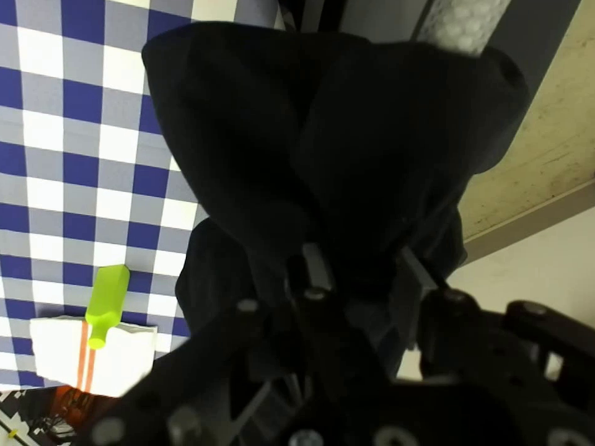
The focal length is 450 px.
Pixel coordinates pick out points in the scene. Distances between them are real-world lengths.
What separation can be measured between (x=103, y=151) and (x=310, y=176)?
0.42 meters

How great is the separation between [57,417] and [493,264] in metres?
1.52

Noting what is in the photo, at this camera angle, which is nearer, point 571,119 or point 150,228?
point 150,228

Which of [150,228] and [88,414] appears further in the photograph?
[88,414]

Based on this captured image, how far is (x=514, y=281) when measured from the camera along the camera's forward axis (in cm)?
140.0

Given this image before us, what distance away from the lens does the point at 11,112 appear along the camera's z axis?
47.6 cm

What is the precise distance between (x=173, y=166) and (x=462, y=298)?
18.10 inches

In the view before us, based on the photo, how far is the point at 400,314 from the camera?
0.14 meters

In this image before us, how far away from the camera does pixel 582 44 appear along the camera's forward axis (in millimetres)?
1223

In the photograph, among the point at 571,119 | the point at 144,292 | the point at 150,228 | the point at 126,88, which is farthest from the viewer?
the point at 571,119

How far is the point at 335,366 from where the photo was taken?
0.09 meters

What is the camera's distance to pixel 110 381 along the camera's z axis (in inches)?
28.16

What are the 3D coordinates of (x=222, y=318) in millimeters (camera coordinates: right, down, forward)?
(-19, 24, 115)

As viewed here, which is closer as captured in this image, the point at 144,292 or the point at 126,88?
the point at 126,88

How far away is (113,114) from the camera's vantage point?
0.49 meters

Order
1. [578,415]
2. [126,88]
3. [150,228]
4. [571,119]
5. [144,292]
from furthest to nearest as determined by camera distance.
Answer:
[571,119] > [144,292] > [150,228] > [126,88] > [578,415]

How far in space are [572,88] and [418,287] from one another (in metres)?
1.42

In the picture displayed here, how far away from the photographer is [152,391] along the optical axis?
0.09 m

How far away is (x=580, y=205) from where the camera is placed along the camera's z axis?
1454 mm

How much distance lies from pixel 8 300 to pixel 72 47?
0.40 m

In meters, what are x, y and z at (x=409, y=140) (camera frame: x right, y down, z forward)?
(0.039, -0.029, 0.163)

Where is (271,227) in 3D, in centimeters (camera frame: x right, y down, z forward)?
(-1.0, 0.2, 17.5)

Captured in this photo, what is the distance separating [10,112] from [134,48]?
15.9 centimetres
